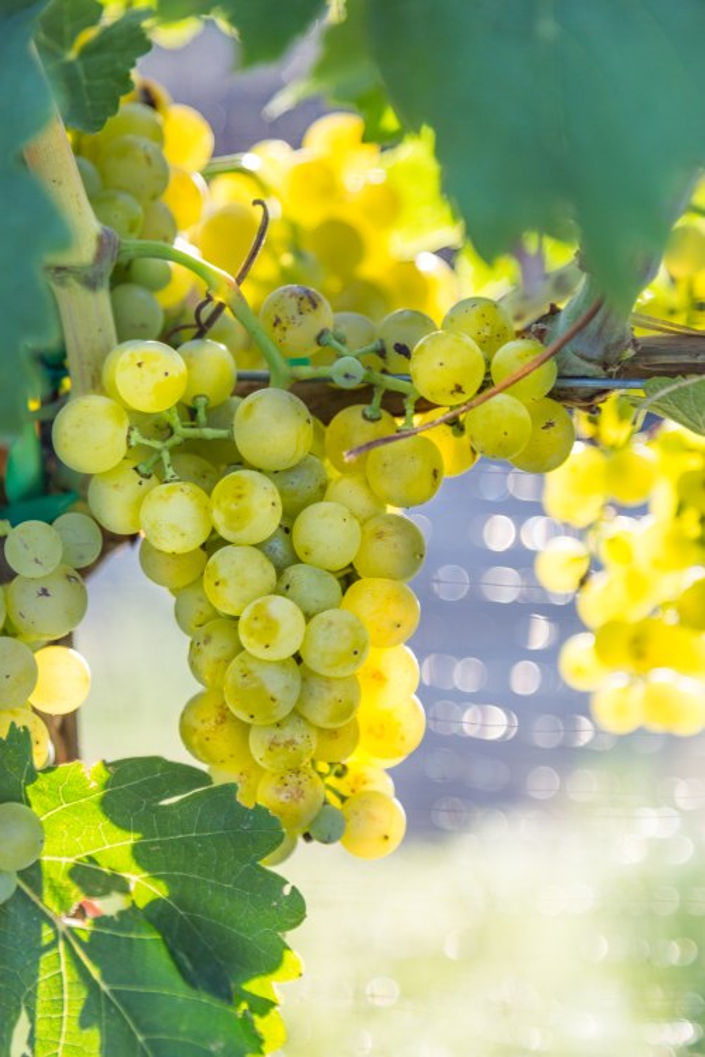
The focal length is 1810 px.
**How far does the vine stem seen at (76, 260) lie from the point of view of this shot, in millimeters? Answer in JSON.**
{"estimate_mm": 350}

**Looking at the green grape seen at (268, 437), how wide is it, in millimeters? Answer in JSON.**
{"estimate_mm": 15}

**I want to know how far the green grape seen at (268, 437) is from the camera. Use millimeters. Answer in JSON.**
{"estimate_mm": 347}

